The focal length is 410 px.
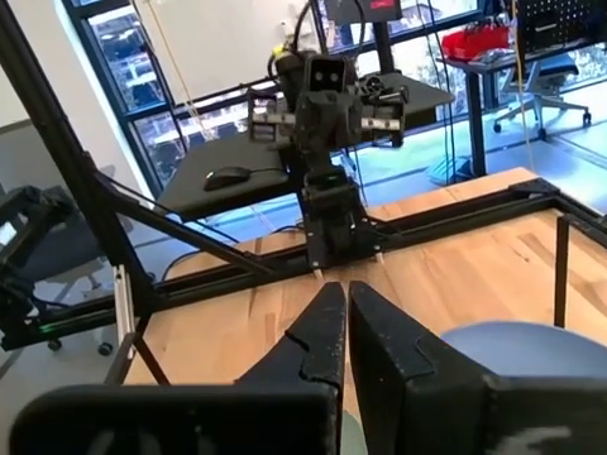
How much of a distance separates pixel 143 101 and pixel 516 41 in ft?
8.882

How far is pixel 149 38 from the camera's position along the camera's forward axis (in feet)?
9.676

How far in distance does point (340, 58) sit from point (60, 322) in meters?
0.674

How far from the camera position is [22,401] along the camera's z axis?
1914 millimetres

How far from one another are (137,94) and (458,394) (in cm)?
370.4

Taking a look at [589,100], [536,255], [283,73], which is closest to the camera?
[283,73]

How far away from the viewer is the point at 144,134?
3.432m

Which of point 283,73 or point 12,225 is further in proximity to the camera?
point 12,225

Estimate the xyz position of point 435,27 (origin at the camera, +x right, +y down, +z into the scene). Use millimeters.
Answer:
(1044, -1585, 3212)

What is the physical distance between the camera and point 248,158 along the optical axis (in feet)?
3.852

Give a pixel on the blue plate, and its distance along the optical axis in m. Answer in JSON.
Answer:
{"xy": [539, 348], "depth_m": 0.354}

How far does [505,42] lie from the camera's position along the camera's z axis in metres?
2.374

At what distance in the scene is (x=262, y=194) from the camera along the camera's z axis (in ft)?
3.287

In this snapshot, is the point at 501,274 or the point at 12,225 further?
the point at 12,225

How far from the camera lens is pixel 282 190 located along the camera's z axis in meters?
1.003

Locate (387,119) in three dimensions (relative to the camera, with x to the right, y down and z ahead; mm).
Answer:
(98, -127, 478)

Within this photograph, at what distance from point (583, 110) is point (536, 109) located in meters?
0.347

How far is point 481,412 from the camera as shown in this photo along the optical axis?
0.039m
